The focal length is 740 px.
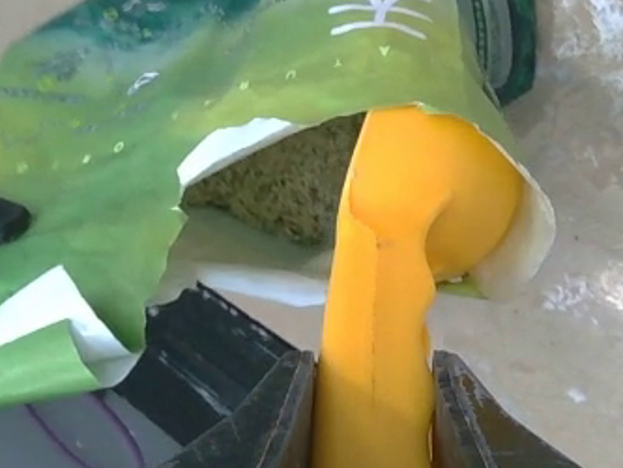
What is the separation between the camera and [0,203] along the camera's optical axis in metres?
0.232

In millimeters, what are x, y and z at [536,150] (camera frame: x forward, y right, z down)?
(358, 111, -41)

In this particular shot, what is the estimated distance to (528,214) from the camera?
0.185 metres

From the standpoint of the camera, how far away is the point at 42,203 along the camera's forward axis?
0.236 metres

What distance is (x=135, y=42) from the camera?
27.6 centimetres

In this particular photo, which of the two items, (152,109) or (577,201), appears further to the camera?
(577,201)

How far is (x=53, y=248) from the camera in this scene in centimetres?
21.0

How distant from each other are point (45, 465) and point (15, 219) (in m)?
0.423

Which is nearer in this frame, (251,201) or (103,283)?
(103,283)

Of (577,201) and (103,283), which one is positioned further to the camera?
(577,201)

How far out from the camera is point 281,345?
454mm

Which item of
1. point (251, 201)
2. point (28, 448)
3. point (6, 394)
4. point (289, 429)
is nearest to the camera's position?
point (289, 429)

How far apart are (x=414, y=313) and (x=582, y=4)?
26.1cm

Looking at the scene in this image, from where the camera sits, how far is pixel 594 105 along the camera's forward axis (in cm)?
34.0

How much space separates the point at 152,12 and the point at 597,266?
0.752 ft

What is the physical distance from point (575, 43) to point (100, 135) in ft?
0.726

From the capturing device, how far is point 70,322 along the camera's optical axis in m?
0.170

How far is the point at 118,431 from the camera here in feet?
1.757

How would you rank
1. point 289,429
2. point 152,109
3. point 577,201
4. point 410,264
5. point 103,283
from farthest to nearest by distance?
1. point 577,201
2. point 152,109
3. point 103,283
4. point 410,264
5. point 289,429

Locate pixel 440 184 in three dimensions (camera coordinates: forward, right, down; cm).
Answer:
(16.5, 2.9, -1.1)

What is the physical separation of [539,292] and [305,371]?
10.48 inches

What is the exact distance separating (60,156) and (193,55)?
5.5cm

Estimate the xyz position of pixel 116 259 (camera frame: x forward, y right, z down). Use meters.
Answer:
(0.195, -0.050, 0.007)
